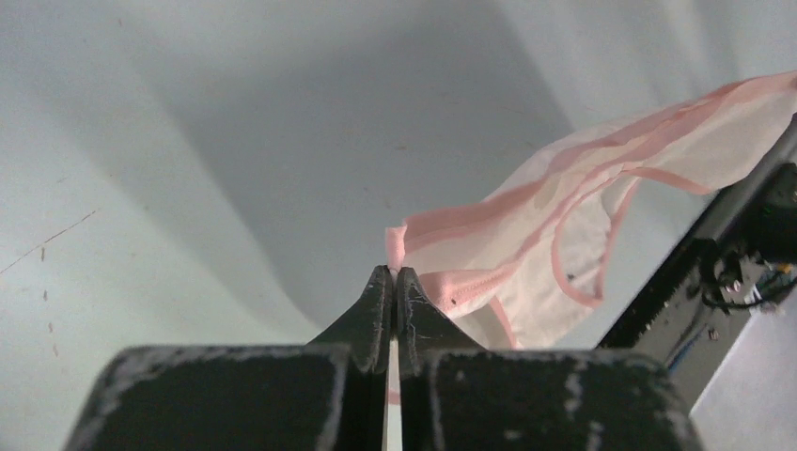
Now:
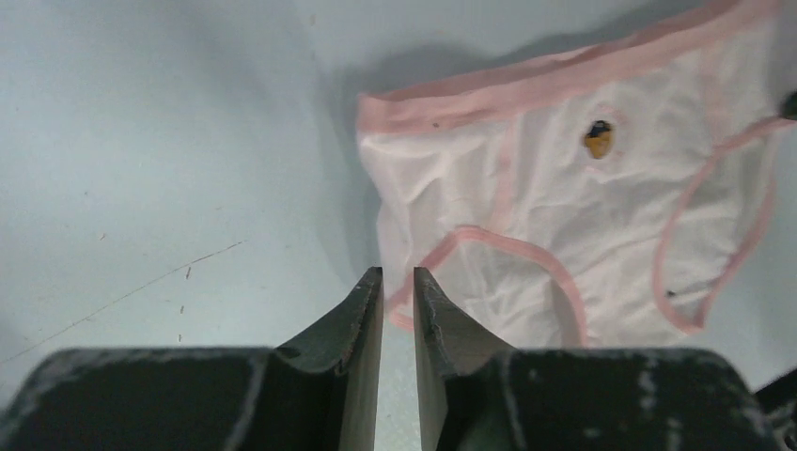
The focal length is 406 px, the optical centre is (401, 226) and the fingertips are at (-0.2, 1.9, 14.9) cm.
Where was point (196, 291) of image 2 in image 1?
[56, 273]
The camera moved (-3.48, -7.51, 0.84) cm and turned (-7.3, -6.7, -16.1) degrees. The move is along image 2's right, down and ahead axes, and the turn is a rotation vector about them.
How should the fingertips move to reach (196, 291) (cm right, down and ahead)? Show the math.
Same point in image 1: (56, 273)
Lens distortion: small
With the camera's turn undone = (56, 273) rotated by (7.3, 6.7, 16.1) degrees = (135, 136)
Disparity in y = 136 - 291 = -155 px
Pixels from centre = 136 - 226 = -90 px
Depth = (focal length * move down - pixels from centre * move ahead) / disparity = (406 * (-7.51) - (-90) * 0.84) / (-155) = (-3049.06 - (-75.6)) / (-155) = -2973.46 / (-155) = 19.2 cm
Right of the camera = (x - centre x) * depth / focal length = (196 - 401) * 19.2 / 406 = -9.7 cm
Down from the camera = (y - centre y) * depth / focal length = (291 - 226) * 19.2 / 406 = 3.1 cm
From the fingertips = (right, down, depth) - fingertips = (-9.7, 3.1, 19.2) - (-0.2, 1.9, 14.9) = (-9.5, 1.2, 4.3) cm
Between the fingers? no
